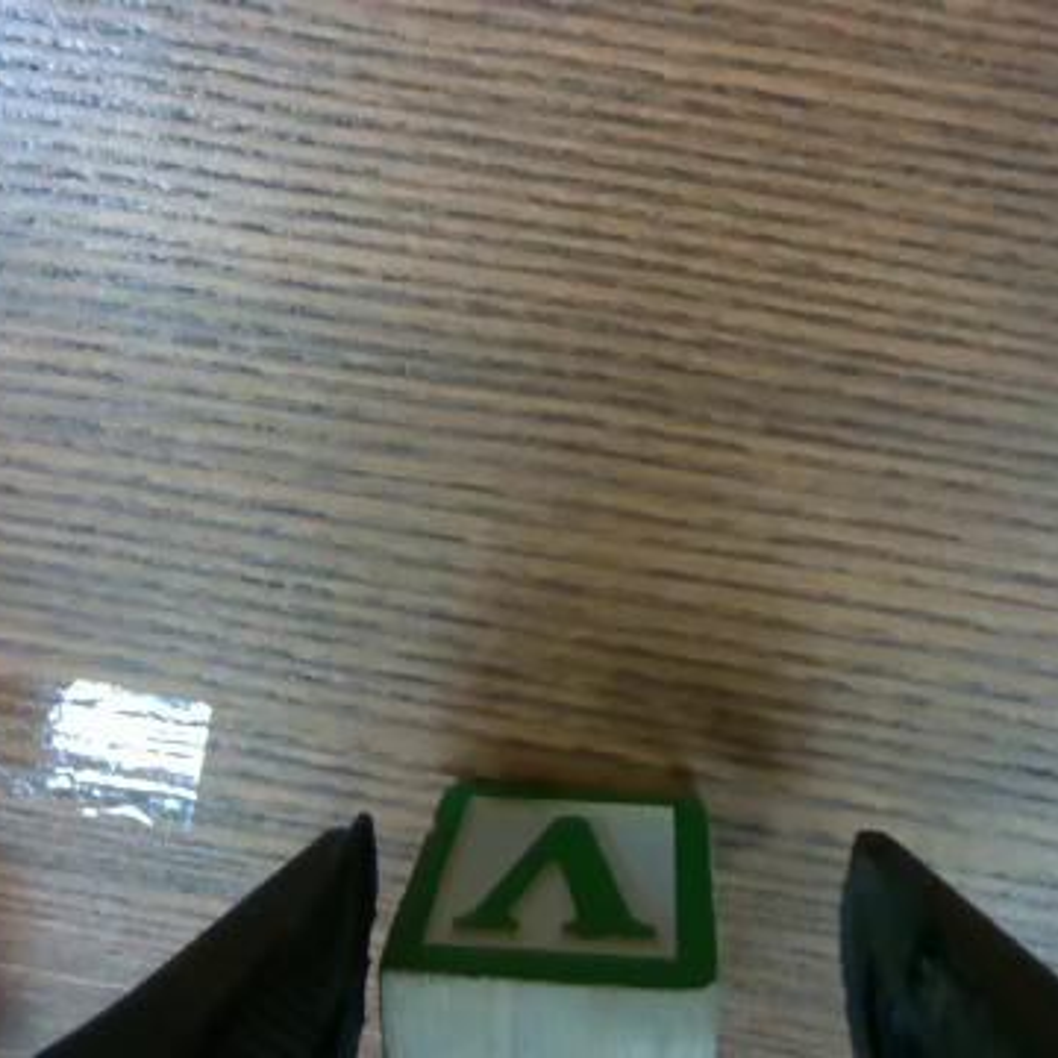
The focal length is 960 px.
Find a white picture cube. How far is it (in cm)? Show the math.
Location: (548, 956)
Edge pixels: (398, 919), (715, 919)
Apparent span = 715 - 398 = 317 px
Real span: about 2.9 cm
Distance from the camera = focal length * real span / apparent span = 960 * 2.9 / 317 = 8.8 cm
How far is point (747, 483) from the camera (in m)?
0.097
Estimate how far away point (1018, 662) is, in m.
0.101
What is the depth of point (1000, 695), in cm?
10.2
